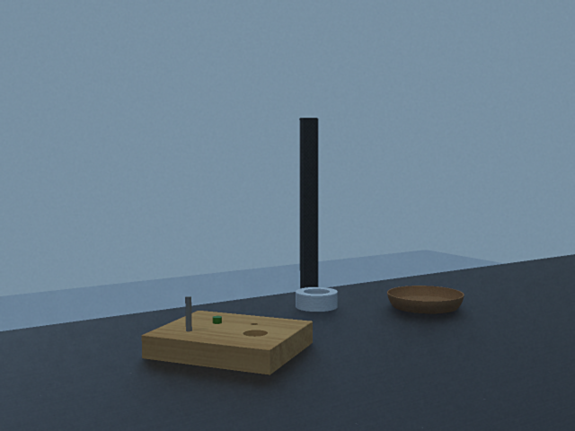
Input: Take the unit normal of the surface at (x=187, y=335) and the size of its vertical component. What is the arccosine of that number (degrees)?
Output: ~2 degrees
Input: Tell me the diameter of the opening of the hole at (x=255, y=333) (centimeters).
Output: ~2.3 centimeters
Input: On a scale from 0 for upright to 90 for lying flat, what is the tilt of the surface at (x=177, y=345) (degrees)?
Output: ~0 degrees
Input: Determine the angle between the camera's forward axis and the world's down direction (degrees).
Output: ~84 degrees
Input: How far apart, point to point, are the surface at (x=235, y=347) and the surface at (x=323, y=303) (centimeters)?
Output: ~23.5 centimeters
